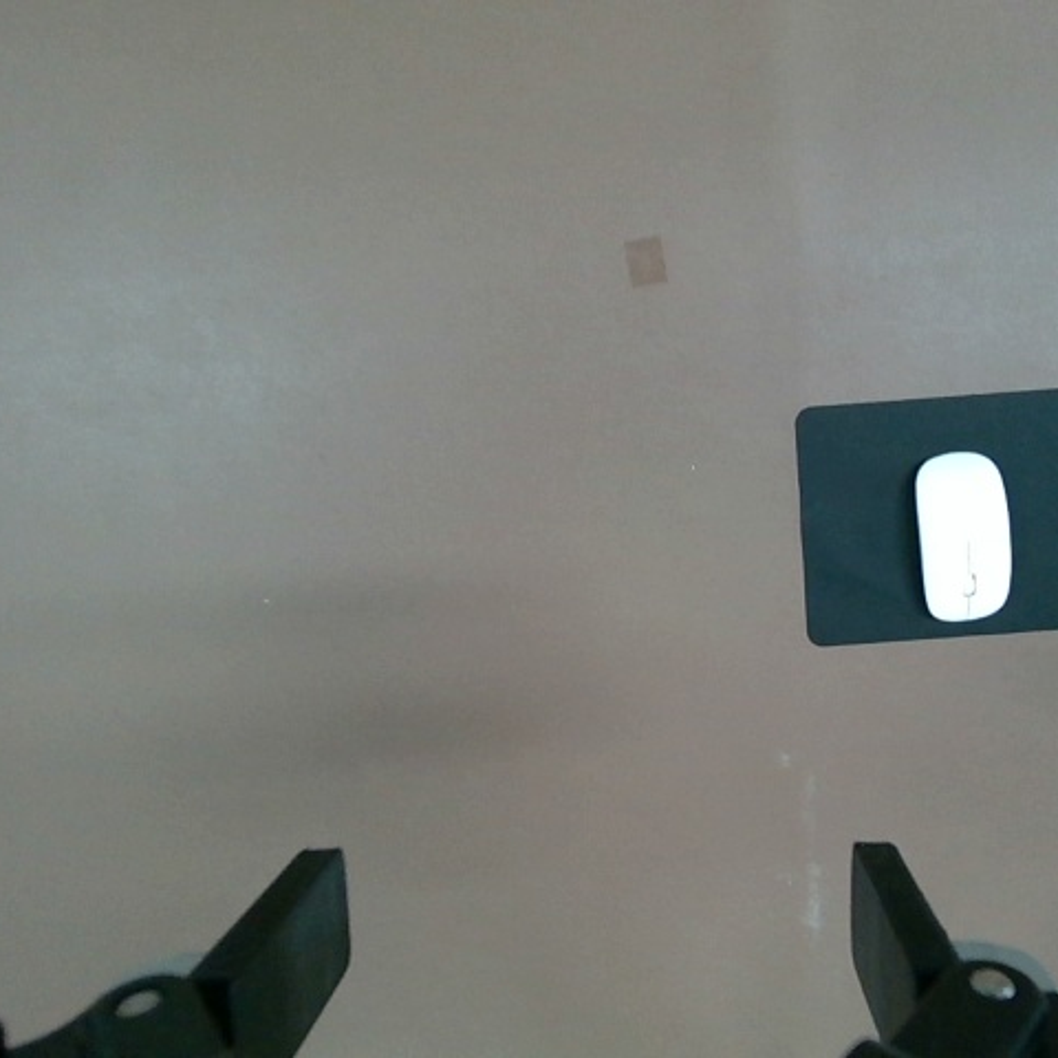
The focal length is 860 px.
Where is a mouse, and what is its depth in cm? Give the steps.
Position in the image: (962, 497)
Endpoints: (957, 451), (972, 621)
Size in the image = √((972 − 957)² + (621 − 451)²) = 171 px
True size ≈ 11.4 cm
Distance from the camera = focal length × true size ÷ size in the image = 860 × 11.4 ÷ 171 = 57.3 cm
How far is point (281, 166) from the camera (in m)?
0.542
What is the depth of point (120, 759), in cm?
60.8
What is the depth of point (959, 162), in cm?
53.4
